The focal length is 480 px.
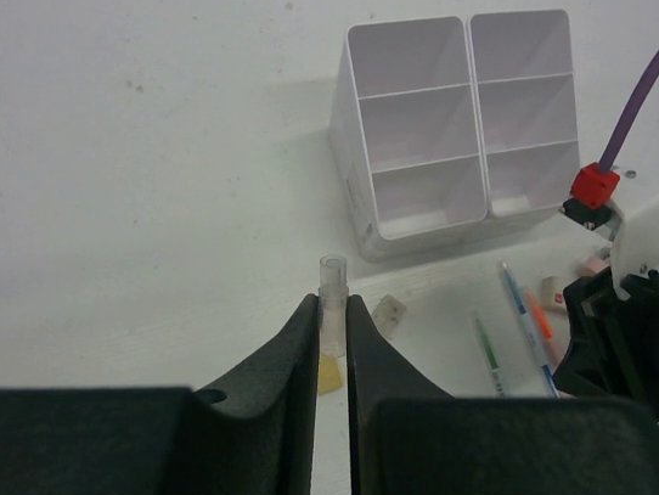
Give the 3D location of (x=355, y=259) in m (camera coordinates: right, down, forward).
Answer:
(0.024, 0.011, 0.426)

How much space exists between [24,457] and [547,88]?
439 mm

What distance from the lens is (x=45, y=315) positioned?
1.246 feet

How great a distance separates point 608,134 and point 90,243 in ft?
1.75

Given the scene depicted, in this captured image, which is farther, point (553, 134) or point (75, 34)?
point (75, 34)

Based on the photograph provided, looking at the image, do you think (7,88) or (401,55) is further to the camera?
(7,88)

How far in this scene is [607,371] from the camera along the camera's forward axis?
289 mm

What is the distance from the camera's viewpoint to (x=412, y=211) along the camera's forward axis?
440 mm

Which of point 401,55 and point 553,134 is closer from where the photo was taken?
point 401,55

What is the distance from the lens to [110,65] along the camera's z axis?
0.46 meters

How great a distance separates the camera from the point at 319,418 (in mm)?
378

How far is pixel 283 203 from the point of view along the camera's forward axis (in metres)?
0.43

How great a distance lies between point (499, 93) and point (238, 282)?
10.51 inches

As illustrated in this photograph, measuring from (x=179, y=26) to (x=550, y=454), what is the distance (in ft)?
1.74

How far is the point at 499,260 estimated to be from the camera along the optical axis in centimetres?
44.3

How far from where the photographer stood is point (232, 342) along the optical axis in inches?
15.37

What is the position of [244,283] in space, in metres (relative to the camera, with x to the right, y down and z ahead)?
(-0.071, 0.031, 0.407)

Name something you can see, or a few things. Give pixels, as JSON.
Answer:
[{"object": "thin clear-white pen", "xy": [333, 275]}]
